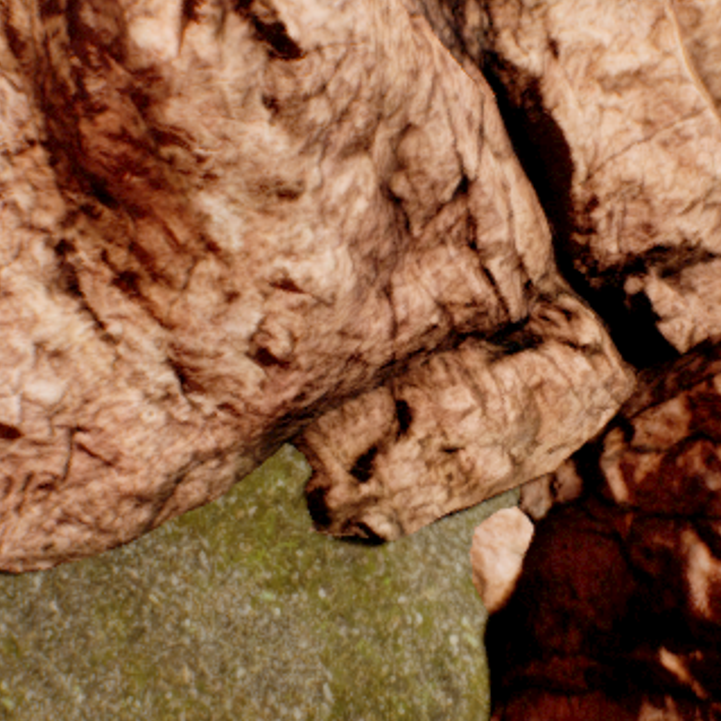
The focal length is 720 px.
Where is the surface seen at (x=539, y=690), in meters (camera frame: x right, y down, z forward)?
(1.53, 2.82, 5.86)

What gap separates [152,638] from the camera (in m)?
6.69

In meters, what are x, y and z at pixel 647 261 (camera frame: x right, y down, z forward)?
(2.71, -0.93, 6.50)

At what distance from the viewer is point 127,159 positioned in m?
5.08

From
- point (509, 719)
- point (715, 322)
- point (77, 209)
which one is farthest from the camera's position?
point (715, 322)

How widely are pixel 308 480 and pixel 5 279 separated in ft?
9.25

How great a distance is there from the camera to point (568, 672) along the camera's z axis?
570 centimetres

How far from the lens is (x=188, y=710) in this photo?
647 centimetres

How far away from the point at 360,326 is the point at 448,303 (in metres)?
0.85

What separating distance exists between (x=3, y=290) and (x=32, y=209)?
2.30ft

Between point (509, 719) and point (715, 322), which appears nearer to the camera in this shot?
point (509, 719)

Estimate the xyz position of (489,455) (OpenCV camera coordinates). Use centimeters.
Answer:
(119, 87, 639)

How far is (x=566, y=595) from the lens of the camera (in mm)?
6039

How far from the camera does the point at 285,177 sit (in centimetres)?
500

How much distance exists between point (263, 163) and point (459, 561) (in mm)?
3862

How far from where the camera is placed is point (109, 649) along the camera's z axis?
680 centimetres

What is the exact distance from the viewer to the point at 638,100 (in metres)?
5.89

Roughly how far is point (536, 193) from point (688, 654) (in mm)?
4020

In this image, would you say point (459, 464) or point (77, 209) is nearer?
point (77, 209)

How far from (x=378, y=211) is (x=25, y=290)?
2658 millimetres

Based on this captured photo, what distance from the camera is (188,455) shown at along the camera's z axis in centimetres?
649

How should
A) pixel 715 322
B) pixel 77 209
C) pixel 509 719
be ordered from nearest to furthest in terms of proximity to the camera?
pixel 77 209 → pixel 509 719 → pixel 715 322
